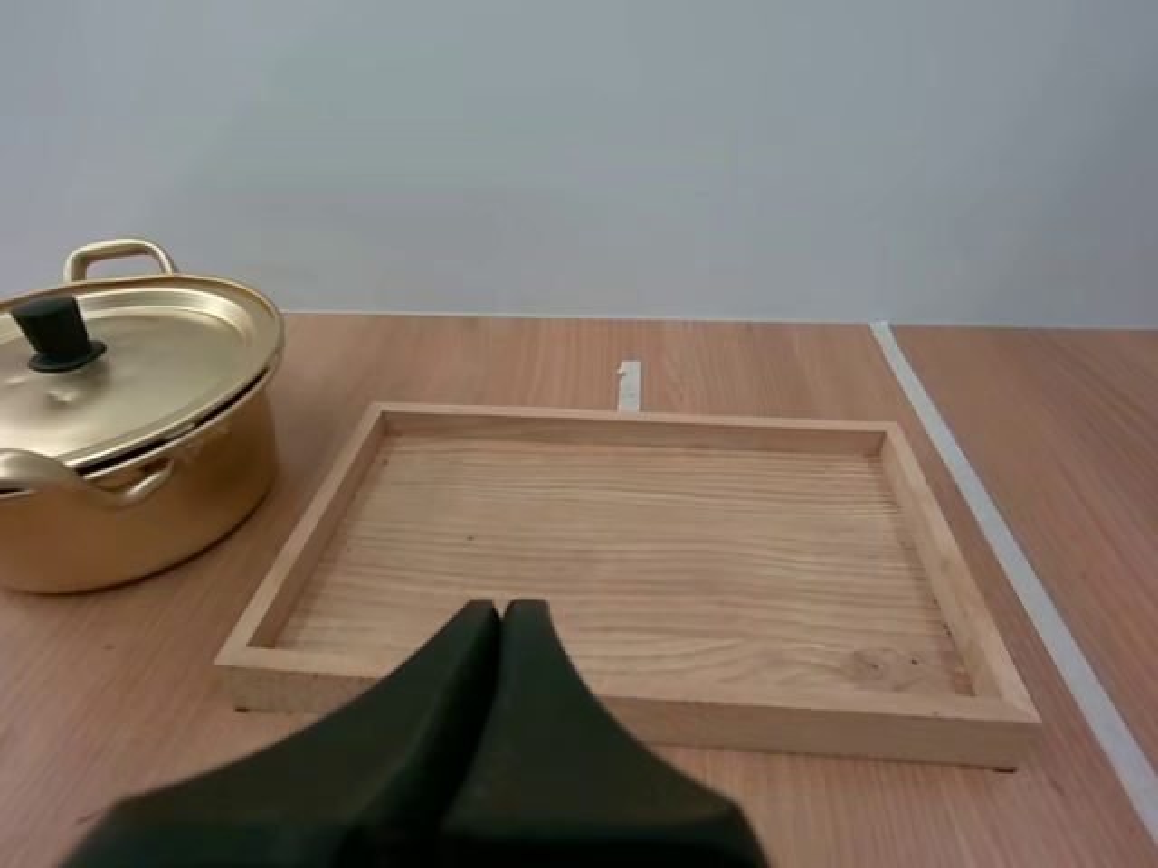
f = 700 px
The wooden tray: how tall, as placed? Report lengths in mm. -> It stands 23 millimetres high.
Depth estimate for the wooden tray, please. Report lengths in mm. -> The camera is 275 millimetres from the wooden tray.
